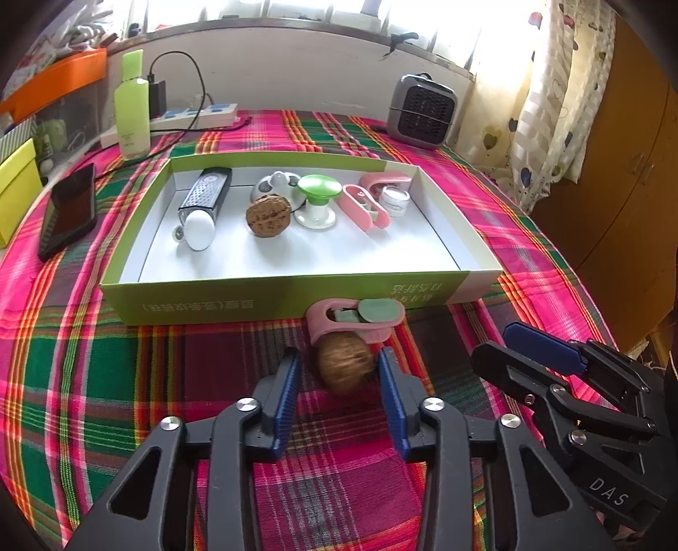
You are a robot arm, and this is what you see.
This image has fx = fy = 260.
Point [166, 372] is at a depth of 10.6 centimeters.
The distance between the lens and point [532, 324] is 17.9 centimeters.
Point [348, 357] is at a depth of 11.0 centimeters.
Comparing point [545, 346] and point [521, 400], the smaller distance from the camera belongs to point [521, 400].
Checking point [506, 441] against point [248, 348], the farther from the camera turns out to be point [248, 348].
